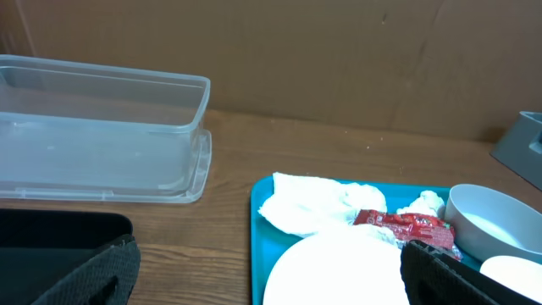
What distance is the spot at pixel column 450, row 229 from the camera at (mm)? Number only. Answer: 325
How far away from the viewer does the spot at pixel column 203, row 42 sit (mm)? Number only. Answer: 539
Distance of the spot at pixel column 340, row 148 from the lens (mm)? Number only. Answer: 532
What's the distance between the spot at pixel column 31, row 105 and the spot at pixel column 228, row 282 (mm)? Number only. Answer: 438
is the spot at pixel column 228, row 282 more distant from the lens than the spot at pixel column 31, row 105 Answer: No.
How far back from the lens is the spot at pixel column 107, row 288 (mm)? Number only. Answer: 80
